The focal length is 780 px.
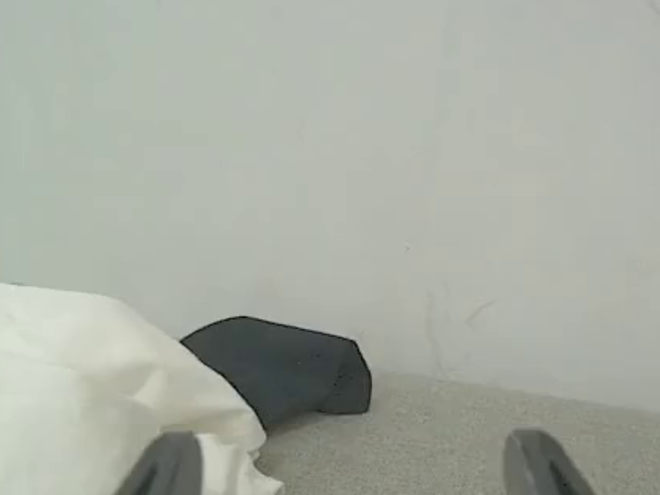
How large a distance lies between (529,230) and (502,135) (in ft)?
0.240

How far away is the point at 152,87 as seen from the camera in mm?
620

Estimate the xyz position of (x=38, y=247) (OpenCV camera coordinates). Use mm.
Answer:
(-253, 2, 700)

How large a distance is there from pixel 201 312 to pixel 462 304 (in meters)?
0.226

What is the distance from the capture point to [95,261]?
0.690m

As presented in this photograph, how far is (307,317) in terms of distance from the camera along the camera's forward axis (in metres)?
0.652

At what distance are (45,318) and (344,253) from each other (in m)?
0.329

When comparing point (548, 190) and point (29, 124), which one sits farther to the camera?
point (29, 124)

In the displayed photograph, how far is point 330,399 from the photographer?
42.5cm

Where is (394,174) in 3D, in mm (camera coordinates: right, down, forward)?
(48, -53, 592)

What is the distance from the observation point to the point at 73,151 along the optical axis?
2.155 ft

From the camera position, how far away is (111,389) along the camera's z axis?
0.906 ft

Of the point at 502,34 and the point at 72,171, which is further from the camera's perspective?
the point at 72,171

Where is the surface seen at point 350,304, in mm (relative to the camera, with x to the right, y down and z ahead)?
(16, 47, 638)

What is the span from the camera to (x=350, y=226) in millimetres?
616

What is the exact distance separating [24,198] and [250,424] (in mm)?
414

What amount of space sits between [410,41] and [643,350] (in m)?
0.287

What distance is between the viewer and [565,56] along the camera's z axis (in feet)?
1.743

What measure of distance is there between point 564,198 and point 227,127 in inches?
10.13

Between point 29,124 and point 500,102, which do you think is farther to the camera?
point 29,124

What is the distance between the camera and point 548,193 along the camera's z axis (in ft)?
1.854
